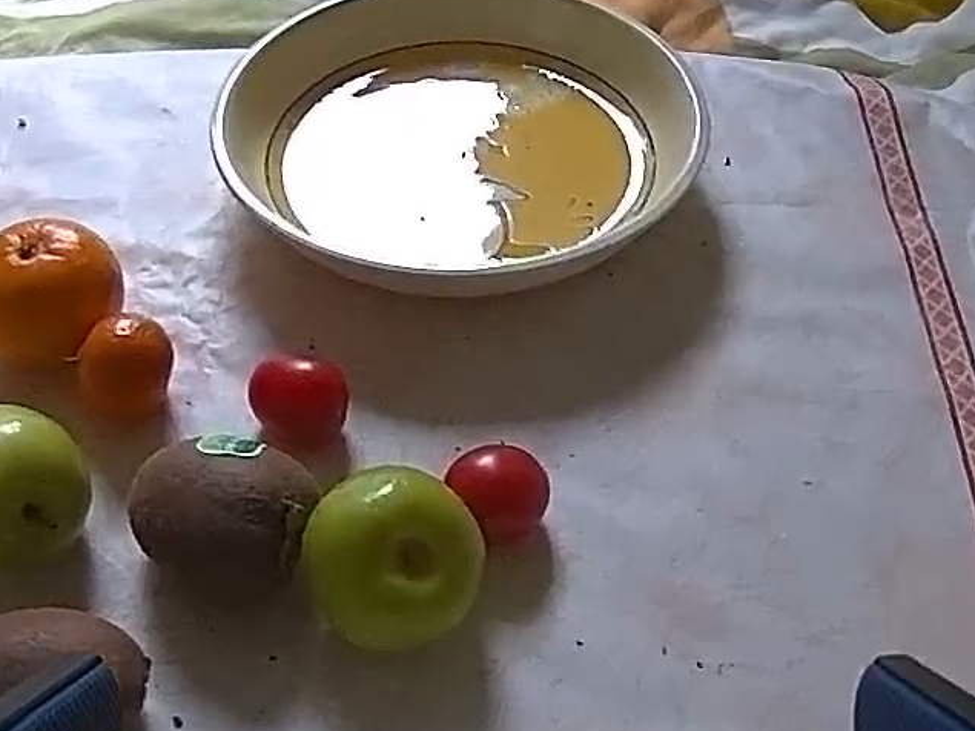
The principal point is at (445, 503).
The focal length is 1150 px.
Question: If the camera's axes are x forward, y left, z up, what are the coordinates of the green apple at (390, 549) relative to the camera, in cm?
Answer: (31.3, 2.4, -4.2)

